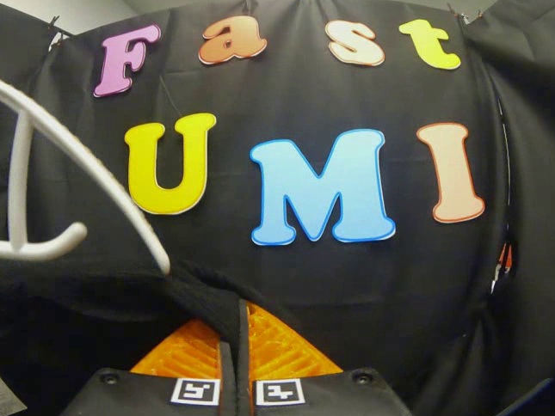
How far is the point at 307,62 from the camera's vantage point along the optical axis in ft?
2.309

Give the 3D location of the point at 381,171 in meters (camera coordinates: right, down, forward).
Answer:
(0.261, -0.097, 0.648)

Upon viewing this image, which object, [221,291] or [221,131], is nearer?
[221,291]

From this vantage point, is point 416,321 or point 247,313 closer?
point 247,313

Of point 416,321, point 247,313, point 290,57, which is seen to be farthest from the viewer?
point 290,57

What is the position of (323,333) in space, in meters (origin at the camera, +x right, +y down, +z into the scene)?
(0.126, 0.363, 0.633)

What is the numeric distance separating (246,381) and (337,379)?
0.095 ft

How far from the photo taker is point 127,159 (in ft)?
2.344

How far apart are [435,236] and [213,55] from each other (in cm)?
87.7

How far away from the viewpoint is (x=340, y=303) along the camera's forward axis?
25.16 inches

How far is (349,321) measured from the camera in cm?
63.1

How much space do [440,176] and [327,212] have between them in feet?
1.049

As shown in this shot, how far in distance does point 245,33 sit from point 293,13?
20.7 centimetres

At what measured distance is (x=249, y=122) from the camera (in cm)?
70.2

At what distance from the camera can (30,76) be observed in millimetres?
685

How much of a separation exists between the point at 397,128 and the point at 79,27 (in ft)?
8.313

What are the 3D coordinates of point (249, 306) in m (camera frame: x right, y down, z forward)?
(-0.012, 0.055, 0.129)

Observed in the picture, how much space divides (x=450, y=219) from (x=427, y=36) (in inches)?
27.11

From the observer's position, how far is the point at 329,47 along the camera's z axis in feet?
2.308

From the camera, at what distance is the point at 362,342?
620mm

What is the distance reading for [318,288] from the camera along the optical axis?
0.650m

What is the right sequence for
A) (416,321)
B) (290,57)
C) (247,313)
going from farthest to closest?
(290,57) > (416,321) > (247,313)

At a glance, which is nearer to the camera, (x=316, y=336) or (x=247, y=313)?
(x=247, y=313)
